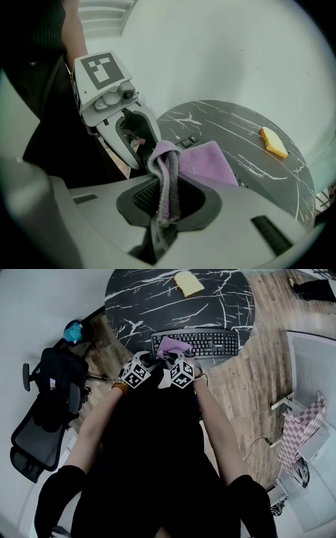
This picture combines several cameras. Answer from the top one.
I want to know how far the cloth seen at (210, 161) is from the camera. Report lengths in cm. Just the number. 10.7
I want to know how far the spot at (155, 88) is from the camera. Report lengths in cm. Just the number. 80.5
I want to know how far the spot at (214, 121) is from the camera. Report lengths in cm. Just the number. 26.0
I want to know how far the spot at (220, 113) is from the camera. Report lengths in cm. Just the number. 31.3
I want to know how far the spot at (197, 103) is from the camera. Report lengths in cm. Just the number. 39.4
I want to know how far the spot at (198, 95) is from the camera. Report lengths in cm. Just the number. 58.5
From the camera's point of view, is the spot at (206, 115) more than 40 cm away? No.
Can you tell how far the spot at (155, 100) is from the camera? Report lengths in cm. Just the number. 89.8
